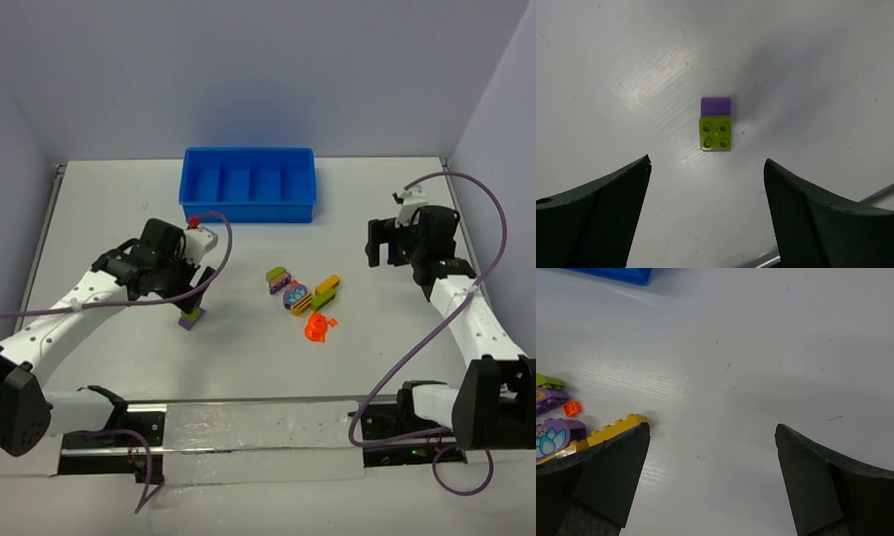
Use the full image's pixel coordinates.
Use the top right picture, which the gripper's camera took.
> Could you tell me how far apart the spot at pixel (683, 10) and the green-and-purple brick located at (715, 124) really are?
118 mm.
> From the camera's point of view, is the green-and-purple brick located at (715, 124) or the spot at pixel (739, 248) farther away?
The spot at pixel (739, 248).
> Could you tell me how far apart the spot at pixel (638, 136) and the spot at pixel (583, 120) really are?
67 mm.
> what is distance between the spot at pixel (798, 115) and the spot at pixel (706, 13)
144 mm.
